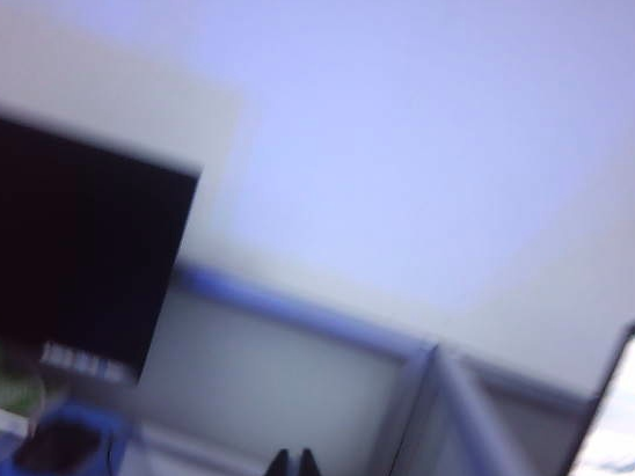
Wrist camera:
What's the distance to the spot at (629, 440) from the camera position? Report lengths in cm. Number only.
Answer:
58.3
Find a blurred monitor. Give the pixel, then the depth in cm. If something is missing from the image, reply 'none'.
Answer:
(71, 249), 74.9 cm
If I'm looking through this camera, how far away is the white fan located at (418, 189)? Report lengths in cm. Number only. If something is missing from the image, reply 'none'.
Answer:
none
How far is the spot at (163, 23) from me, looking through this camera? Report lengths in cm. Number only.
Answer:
81.9
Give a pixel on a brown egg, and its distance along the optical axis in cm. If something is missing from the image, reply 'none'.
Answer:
none
